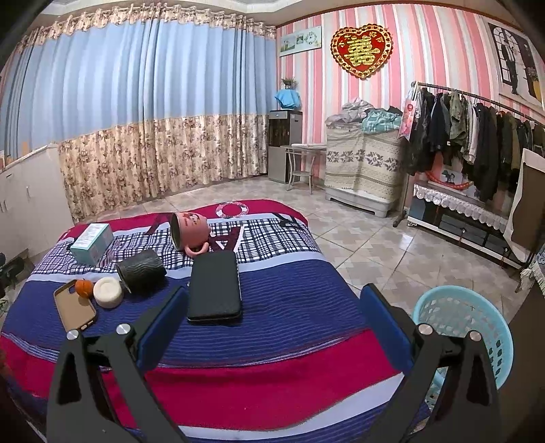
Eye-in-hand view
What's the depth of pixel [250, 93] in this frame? 251.1 cm
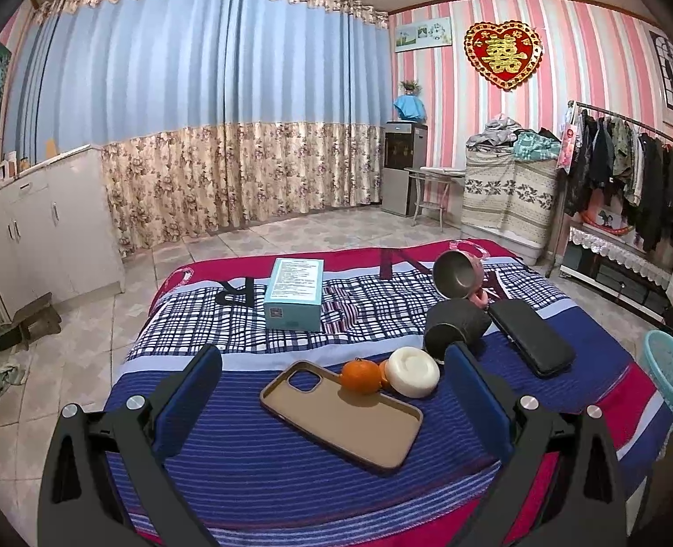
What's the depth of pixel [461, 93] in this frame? 208.4 cm
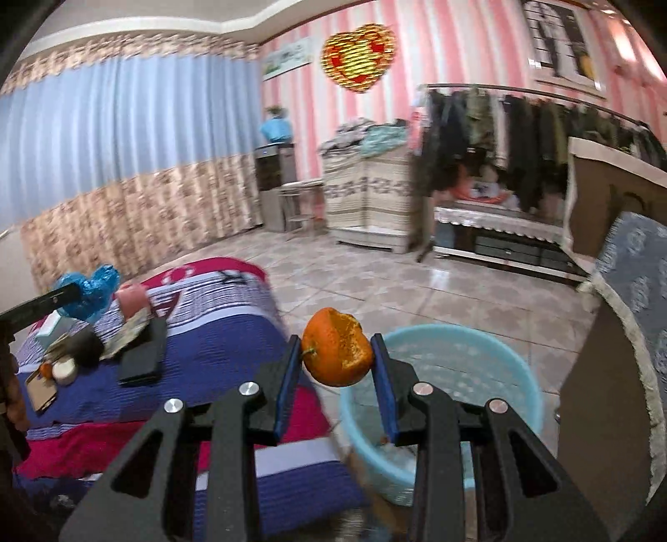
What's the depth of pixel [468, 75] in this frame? 142.9 cm
